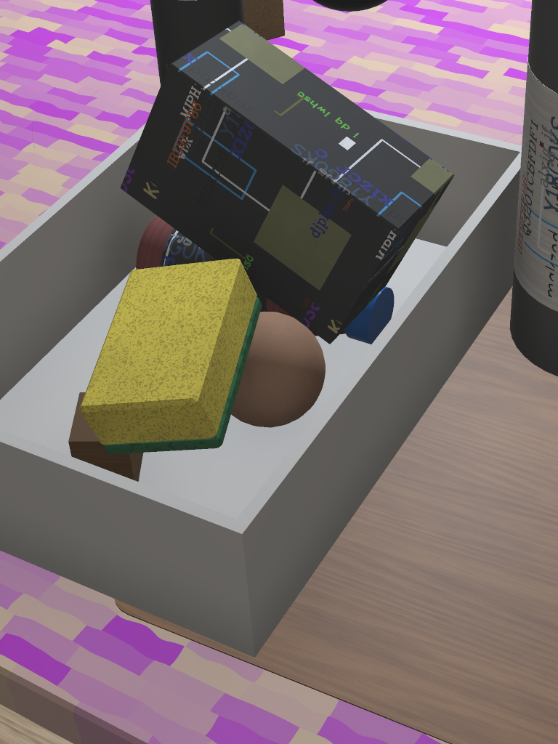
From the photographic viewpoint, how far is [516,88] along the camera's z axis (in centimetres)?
92.6

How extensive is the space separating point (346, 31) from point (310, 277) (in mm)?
402

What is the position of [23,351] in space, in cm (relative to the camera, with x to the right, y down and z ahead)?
(-13.0, -1.1, 71.8)

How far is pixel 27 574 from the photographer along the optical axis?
0.628m

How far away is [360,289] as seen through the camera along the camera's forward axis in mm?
639

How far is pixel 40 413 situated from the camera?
703mm

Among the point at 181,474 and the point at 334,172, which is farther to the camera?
the point at 181,474

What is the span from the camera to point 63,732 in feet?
1.934

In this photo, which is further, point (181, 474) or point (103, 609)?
point (181, 474)

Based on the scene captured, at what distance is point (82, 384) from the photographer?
28.26 inches

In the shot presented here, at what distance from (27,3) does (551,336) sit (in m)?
0.550

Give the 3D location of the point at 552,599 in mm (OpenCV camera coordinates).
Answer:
(116, 97, 600)

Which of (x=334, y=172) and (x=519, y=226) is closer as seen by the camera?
(x=334, y=172)

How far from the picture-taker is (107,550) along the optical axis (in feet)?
1.942

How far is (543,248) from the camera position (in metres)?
0.668

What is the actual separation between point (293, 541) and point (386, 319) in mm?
172

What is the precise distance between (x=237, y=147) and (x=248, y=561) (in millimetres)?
193
